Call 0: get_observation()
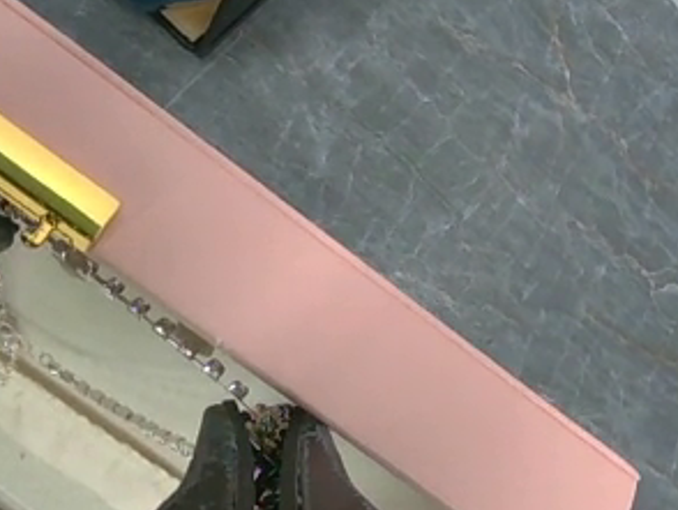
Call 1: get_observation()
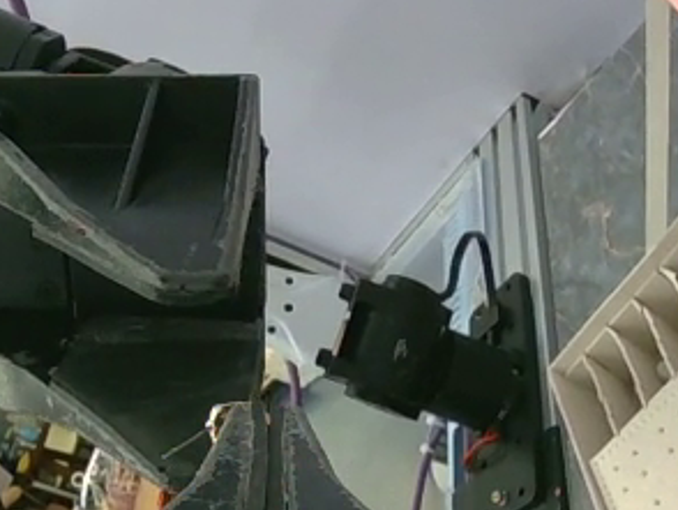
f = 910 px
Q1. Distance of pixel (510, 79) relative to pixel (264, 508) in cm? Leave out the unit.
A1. 77.8

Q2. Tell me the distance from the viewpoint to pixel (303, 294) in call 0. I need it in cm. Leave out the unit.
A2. 13.8

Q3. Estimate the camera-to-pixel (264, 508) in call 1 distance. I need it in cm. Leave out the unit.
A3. 9.8

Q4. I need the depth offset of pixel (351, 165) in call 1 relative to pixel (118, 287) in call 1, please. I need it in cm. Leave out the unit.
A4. 69.8

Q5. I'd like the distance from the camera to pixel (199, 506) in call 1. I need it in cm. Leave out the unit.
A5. 9.7

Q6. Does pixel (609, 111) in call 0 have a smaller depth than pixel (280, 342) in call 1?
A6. yes

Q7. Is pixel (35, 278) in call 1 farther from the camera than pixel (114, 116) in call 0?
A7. yes

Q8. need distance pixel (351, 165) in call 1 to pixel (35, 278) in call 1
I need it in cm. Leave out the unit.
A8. 70.9

